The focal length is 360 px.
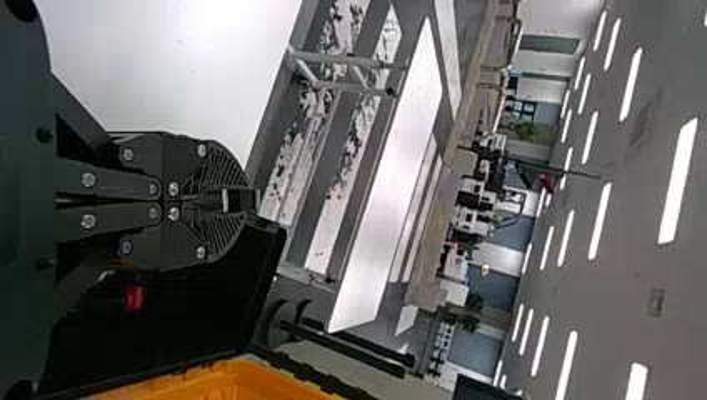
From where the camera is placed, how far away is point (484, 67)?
7147 millimetres

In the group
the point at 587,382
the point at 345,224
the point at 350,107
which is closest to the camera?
the point at 350,107

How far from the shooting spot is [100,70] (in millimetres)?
372

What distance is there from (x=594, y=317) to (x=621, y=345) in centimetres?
107.6

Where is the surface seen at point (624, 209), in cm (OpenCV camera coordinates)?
(358.7, 14.7, 485.7)

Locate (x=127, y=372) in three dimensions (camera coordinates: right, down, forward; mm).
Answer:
(-211, 159, 327)

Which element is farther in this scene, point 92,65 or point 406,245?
point 406,245

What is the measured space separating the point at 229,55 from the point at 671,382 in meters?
3.872

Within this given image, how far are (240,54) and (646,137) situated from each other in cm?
584.2

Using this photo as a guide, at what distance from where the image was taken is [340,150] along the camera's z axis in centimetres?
263.7

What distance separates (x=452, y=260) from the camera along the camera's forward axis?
28.568ft

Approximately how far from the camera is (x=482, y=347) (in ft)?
40.523

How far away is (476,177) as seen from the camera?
8882 millimetres

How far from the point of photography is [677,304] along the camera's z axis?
118.84 inches

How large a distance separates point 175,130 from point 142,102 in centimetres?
5.8

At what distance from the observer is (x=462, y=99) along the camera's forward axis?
6669 mm

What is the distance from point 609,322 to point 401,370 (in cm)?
358.5

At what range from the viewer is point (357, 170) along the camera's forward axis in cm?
302.0

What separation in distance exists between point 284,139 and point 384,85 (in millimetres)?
1459

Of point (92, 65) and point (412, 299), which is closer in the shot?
point (92, 65)

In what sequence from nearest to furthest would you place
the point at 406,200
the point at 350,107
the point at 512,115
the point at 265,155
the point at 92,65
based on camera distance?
1. the point at 92,65
2. the point at 406,200
3. the point at 265,155
4. the point at 350,107
5. the point at 512,115

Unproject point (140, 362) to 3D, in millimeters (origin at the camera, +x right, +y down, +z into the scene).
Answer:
(-213, 160, 350)

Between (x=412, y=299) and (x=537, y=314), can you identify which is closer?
(x=412, y=299)
